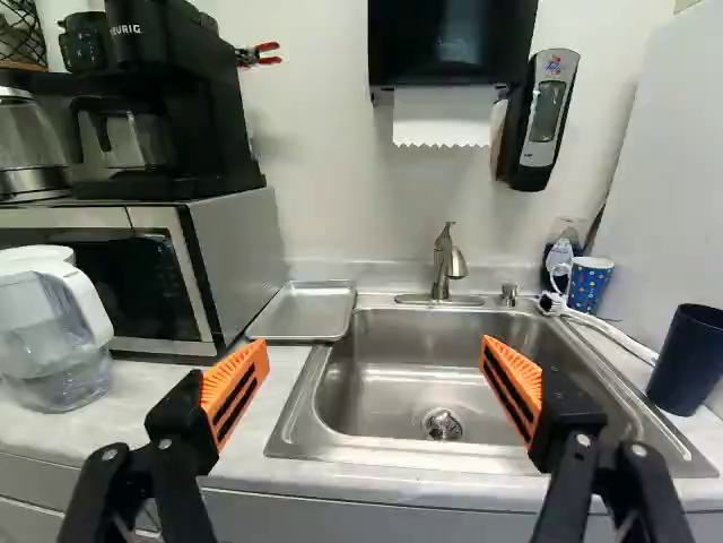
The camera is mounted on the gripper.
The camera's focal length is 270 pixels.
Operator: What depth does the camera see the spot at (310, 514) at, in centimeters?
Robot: 36.9 centimeters
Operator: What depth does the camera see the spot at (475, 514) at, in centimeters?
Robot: 35.3 centimeters
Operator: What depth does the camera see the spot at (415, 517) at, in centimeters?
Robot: 35.9 centimeters
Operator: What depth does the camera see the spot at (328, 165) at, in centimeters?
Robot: 78.1 centimeters
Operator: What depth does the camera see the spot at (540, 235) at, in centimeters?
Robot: 81.5 centimeters
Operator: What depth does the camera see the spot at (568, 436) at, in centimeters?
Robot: 10.7 centimeters
